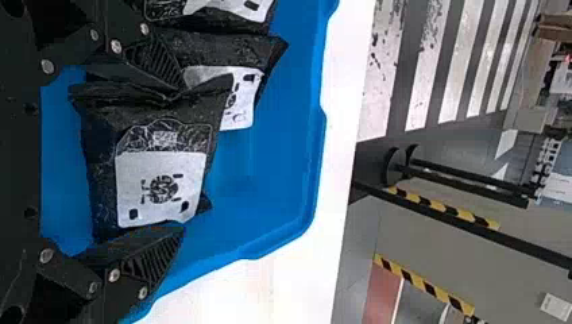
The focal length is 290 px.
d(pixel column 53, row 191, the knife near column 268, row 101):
no knife in this image
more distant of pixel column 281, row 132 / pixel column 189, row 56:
pixel column 281, row 132
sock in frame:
NO
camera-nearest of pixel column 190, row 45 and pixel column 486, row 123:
pixel column 190, row 45
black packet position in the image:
column 158, row 178
